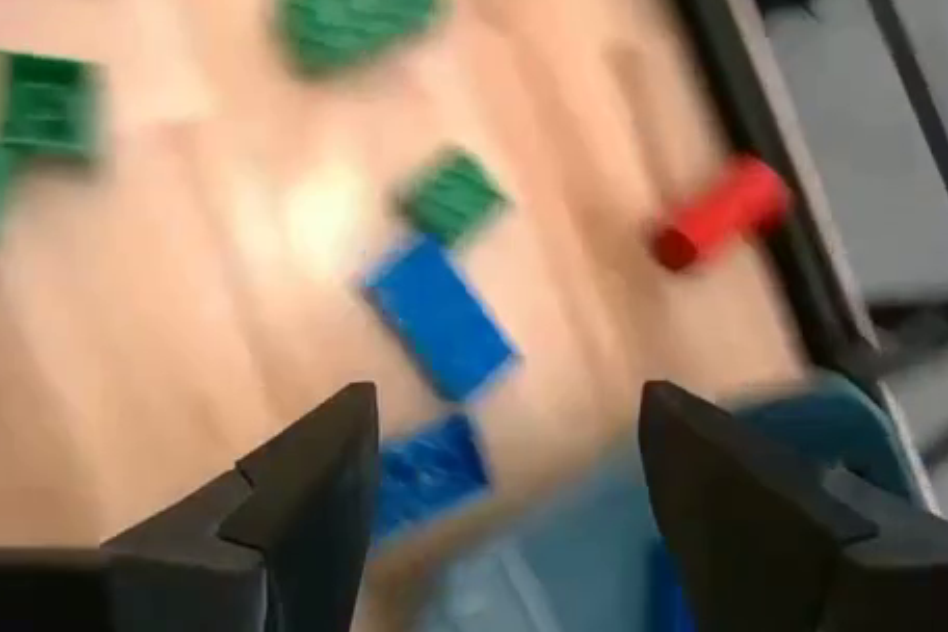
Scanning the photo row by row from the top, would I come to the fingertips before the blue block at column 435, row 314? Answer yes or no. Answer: No
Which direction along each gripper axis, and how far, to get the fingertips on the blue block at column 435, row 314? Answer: Left: 14 mm, down: 43 mm and forward: 150 mm
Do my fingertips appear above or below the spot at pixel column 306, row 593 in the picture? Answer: Above
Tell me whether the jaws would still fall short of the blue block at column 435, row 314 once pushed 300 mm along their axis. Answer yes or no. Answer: No
